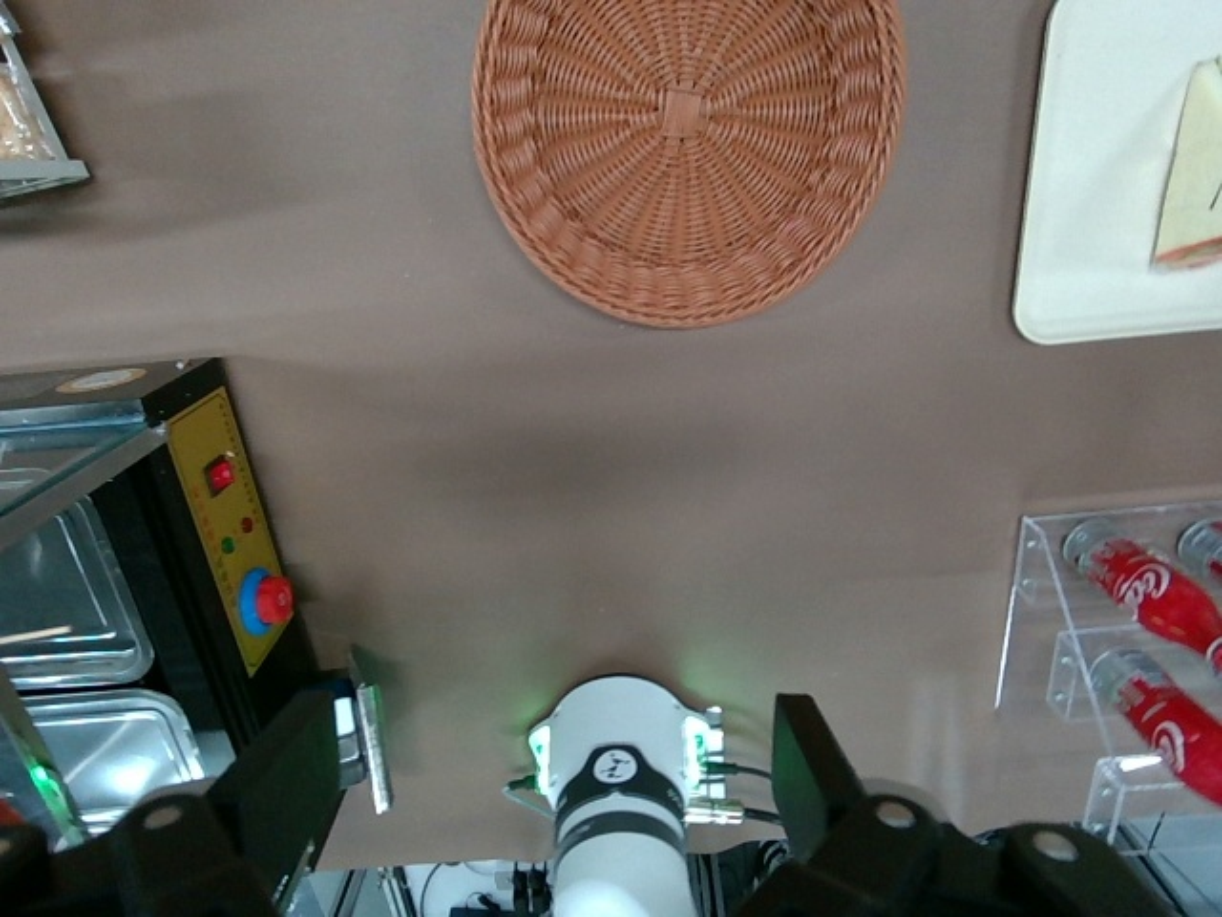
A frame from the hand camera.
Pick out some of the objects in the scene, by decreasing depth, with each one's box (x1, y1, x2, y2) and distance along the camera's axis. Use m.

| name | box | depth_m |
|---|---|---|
| silver metal tray | [27, 690, 204, 835] | 0.665 |
| silver metal tray | [0, 499, 153, 692] | 0.599 |
| red Coca-Cola bottle | [1064, 520, 1222, 671] | 0.582 |
| red Coca-Cola bottle | [1090, 650, 1222, 804] | 0.571 |
| round wicker basket | [474, 0, 905, 327] | 0.556 |
| white rectangular plate | [1014, 0, 1222, 344] | 0.541 |

